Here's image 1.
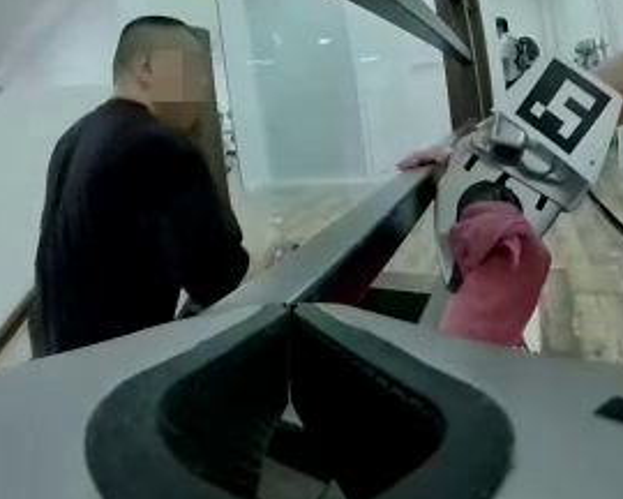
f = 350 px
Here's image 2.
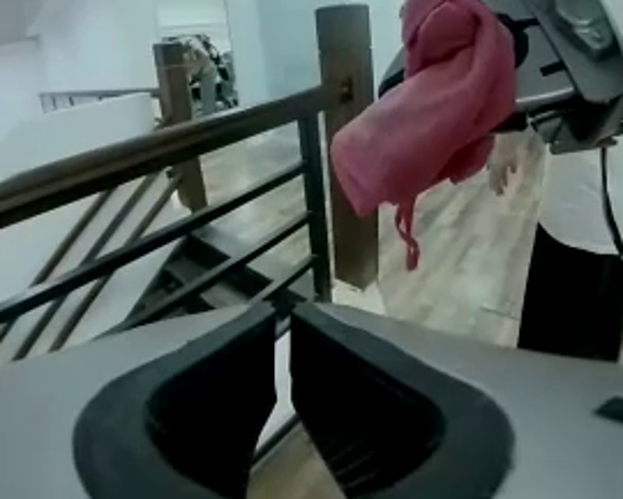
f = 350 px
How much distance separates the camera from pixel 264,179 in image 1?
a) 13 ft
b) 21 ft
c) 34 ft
a
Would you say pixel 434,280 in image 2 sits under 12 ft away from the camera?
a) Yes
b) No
a
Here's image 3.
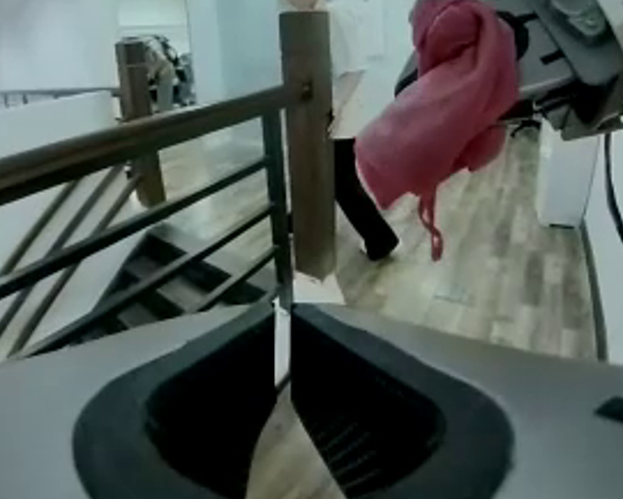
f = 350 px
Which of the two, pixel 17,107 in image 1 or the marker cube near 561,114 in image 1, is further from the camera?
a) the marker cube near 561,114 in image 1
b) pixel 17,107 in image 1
b
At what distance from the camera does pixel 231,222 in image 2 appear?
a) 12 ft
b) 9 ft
b
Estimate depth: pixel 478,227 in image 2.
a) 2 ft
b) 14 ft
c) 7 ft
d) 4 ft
c
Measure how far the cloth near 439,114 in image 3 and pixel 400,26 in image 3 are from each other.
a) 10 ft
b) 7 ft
a
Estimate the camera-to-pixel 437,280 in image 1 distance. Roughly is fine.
5 ft
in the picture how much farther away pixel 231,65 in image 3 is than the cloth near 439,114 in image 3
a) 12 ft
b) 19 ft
a
